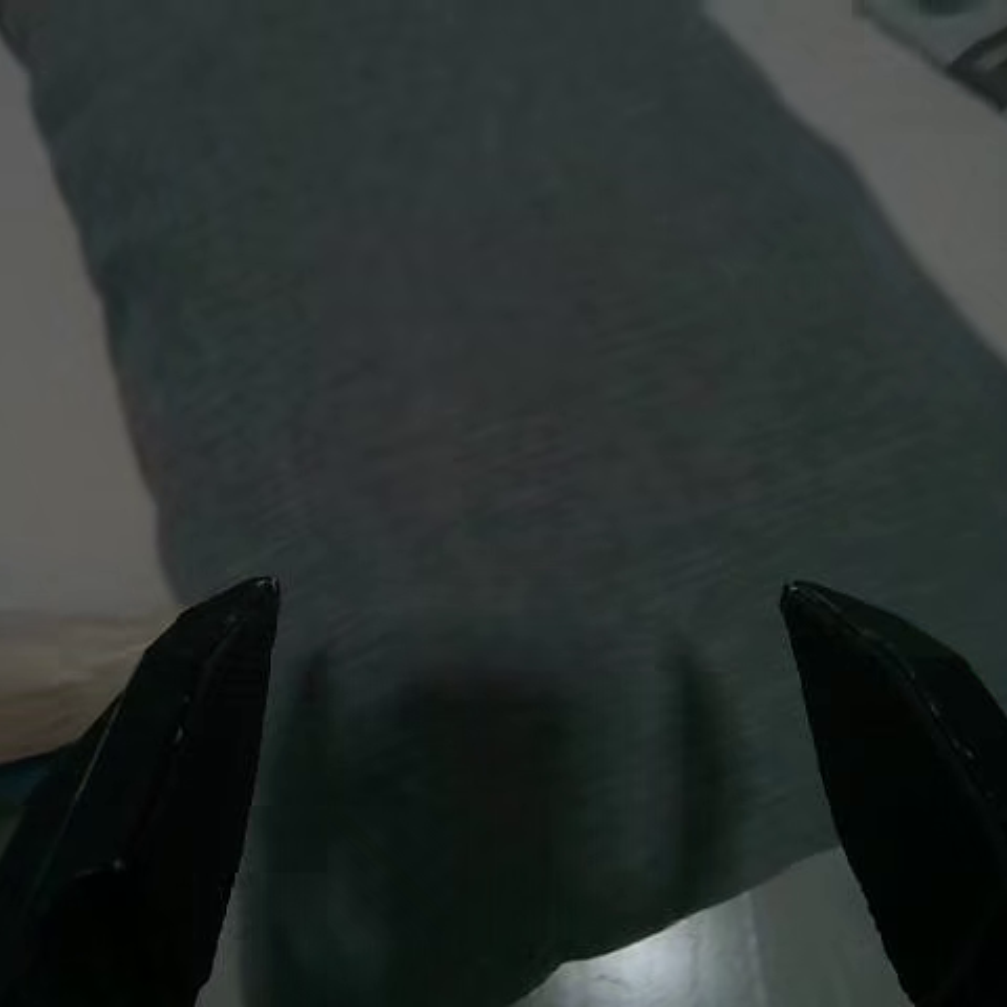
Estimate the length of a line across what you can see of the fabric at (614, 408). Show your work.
True size ≈ 20.8 cm
Endpoints: (159, 526), (959, 319)
Size in pixels = sqrt((959 - 159)^2 + (526 - 319)^2) = 826 px
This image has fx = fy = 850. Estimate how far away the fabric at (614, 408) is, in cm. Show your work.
Distance = focal length * true size / size in pixels = 850 * 20.8 / 826 = 21.4 cm
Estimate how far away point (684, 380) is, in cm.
19.9
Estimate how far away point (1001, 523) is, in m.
0.19
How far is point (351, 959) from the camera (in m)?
0.16
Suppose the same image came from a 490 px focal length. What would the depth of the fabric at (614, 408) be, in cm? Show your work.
Distance = focal length * true size / size in pixels = 490 * 20.8 / 826 = 12.3 cm
